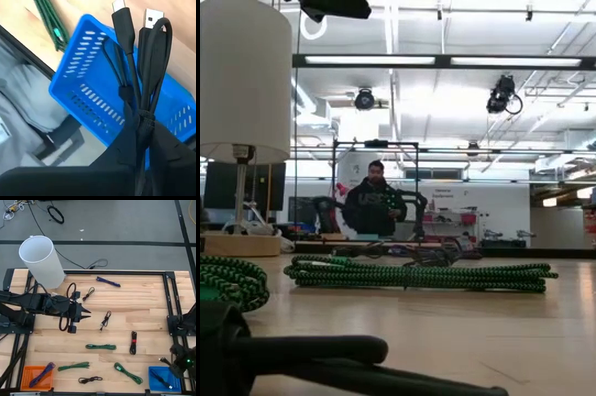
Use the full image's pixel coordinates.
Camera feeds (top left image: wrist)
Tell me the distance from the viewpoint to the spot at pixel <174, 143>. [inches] 2.8 in
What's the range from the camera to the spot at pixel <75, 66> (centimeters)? 22.6 cm
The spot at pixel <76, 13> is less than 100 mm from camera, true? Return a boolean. False
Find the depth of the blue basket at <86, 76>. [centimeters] 26.4 cm
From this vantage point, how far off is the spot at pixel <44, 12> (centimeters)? 24.5 cm
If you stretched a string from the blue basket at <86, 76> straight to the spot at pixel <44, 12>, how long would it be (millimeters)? 100 mm
